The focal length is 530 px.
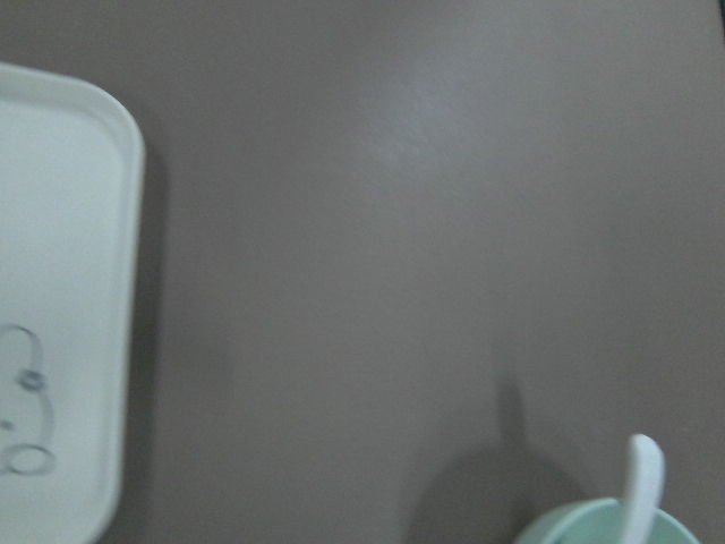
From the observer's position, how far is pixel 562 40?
416 mm

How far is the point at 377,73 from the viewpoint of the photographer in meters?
0.345

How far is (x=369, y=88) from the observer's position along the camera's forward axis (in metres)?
0.340

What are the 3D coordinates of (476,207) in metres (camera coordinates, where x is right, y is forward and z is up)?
(0.074, 0.346, 0.044)

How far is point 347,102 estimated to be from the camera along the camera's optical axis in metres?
0.331

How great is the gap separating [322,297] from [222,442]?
3.57 inches

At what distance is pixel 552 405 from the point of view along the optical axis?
12.91 inches

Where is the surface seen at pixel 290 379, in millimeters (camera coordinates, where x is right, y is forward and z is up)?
(-38, 277, -55)

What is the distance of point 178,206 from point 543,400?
0.797ft

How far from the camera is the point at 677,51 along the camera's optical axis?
0.466 m

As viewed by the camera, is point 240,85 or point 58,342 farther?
point 240,85

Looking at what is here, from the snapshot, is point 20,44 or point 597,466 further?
point 597,466

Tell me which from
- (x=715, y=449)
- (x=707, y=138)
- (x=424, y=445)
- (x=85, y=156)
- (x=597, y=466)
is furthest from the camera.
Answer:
(x=707, y=138)

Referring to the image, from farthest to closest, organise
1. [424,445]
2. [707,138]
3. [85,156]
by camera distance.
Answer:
[707,138] → [424,445] → [85,156]

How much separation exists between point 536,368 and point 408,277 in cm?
10.1

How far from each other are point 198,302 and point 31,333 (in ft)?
0.246

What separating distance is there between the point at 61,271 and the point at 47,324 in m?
0.026

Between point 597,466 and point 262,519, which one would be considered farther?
point 597,466

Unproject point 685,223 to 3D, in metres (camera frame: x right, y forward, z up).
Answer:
(0.253, 0.413, 0.040)

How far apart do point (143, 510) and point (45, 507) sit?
0.130 feet

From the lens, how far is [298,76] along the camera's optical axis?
1.061ft

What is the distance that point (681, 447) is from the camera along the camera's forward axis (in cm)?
35.6

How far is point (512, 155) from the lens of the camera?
367mm
